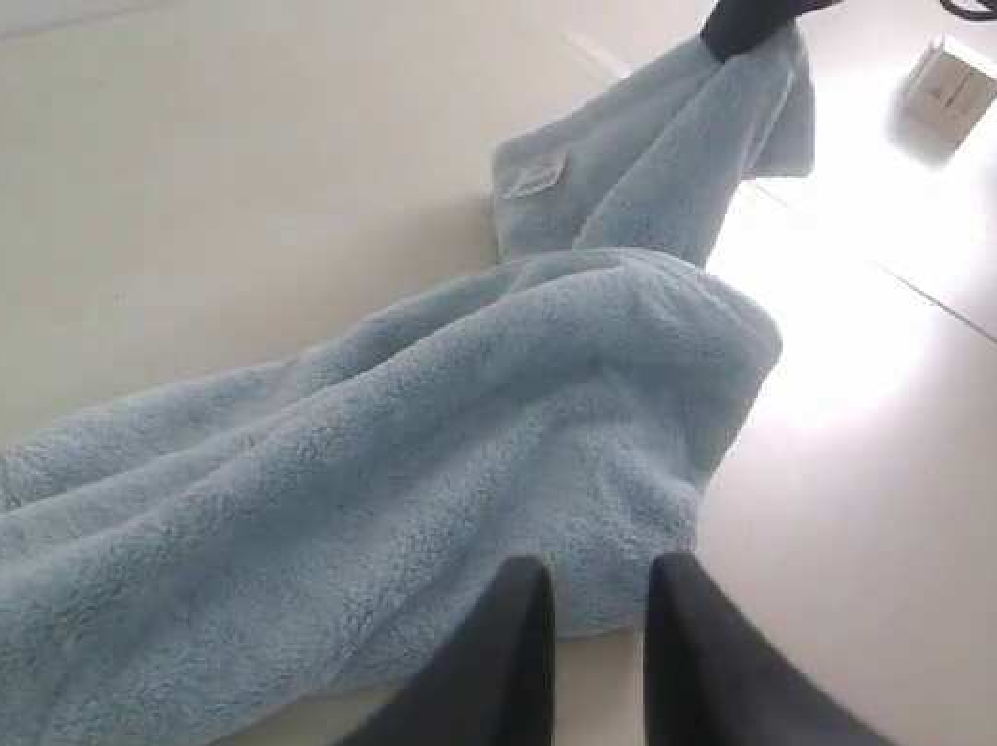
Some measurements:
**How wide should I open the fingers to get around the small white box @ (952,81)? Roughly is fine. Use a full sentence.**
Side to side, the width of the small white box @ (952,81) is about 9 cm.

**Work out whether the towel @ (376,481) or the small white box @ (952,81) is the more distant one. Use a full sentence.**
Of the towel @ (376,481) and the small white box @ (952,81), the one farther from the camera is the small white box.

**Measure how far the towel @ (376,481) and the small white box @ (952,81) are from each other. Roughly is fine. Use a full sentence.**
In the real scene, the towel @ (376,481) and the small white box @ (952,81) are separated by 95 cm, point to point.

